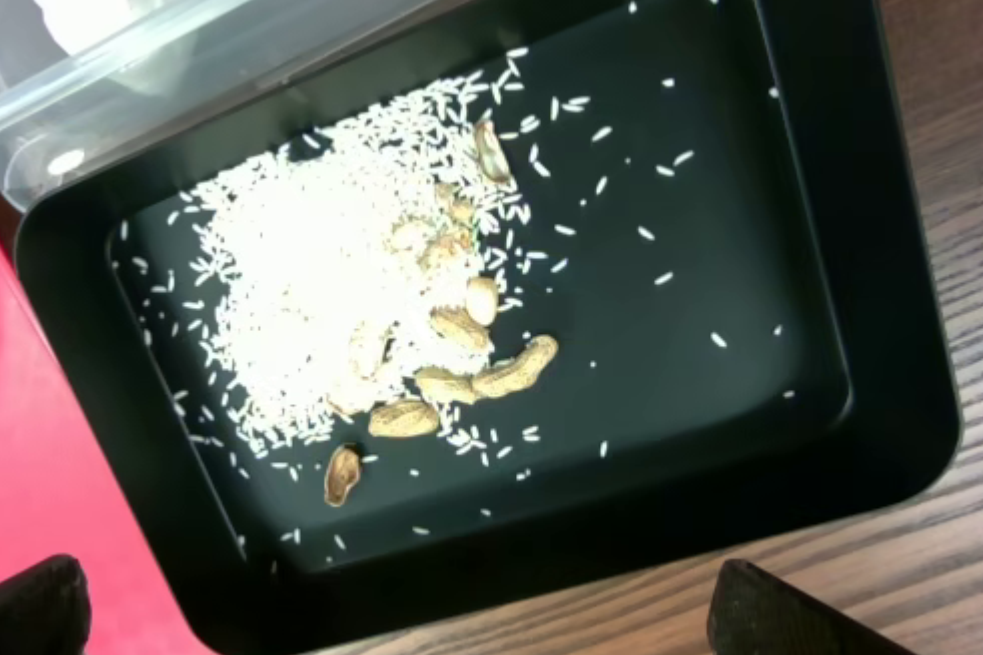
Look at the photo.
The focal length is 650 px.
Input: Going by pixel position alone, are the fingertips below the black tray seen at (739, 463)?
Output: Yes.
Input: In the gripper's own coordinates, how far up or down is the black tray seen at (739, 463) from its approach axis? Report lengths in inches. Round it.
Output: Down: 3 inches.
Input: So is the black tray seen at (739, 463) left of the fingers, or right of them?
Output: Right.
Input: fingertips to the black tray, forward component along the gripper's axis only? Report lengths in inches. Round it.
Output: Roughly 5 inches.
